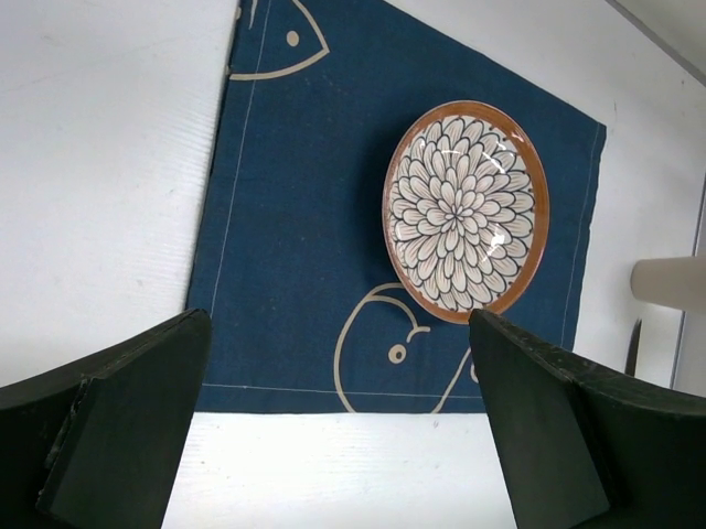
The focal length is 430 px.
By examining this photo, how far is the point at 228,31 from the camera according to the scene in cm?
32.0

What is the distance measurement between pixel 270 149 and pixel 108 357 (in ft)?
0.877

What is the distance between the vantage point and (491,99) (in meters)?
0.449

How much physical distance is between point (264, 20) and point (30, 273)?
0.245 m

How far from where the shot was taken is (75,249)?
0.282 metres

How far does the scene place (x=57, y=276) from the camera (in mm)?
279

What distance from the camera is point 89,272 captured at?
28.7 cm

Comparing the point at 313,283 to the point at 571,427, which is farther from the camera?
the point at 313,283

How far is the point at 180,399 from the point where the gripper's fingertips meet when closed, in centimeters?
5.6

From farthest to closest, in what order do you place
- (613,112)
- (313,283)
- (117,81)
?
(613,112), (313,283), (117,81)

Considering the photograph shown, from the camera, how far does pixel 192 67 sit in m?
0.309

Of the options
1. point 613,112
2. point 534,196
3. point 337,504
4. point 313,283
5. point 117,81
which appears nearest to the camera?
point 117,81

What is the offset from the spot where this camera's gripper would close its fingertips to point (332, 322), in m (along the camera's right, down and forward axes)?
(-0.015, 0.029, 0.226)

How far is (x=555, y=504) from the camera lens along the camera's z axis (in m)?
0.087

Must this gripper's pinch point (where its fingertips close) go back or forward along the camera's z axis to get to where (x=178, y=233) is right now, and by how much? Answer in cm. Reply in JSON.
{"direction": "forward", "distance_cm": 16.2}

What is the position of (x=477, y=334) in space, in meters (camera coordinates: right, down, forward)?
(0.040, 0.021, 0.142)

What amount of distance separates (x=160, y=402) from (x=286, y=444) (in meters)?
0.276

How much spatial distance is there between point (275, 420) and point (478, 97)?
0.367 metres

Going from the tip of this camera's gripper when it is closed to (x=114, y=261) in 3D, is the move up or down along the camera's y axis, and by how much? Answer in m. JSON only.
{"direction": "up", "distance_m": 0.022}

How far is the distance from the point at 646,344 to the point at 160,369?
708 mm

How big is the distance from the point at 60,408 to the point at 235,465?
303mm

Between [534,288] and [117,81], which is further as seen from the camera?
[534,288]

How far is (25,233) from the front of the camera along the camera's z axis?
0.269 meters

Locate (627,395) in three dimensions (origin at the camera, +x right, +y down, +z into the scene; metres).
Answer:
(0.046, 0.021, 0.073)

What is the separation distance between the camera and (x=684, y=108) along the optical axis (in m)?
0.641

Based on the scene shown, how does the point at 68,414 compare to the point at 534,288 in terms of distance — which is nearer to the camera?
the point at 68,414

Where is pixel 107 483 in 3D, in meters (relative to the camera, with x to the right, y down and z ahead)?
(-0.052, 0.044, 0.089)
